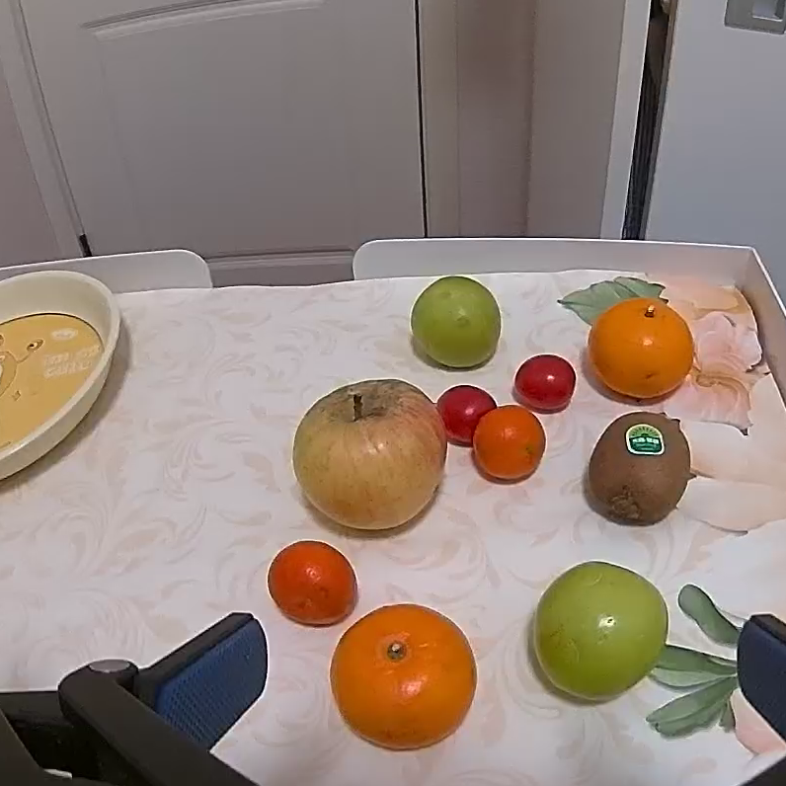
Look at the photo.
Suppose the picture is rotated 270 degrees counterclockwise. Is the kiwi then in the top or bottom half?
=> bottom
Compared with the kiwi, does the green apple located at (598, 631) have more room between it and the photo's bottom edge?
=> no
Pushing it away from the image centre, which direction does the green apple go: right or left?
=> right
